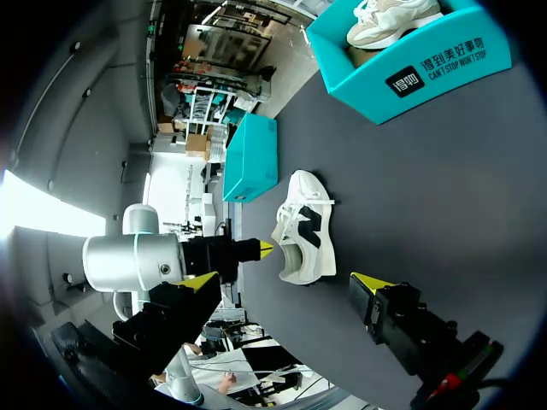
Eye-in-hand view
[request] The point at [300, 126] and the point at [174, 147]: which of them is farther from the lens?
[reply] the point at [174, 147]
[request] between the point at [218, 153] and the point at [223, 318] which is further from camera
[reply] the point at [218, 153]
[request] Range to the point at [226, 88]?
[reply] roughly 8.9 feet
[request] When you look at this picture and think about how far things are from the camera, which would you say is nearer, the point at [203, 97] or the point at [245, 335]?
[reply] the point at [203, 97]
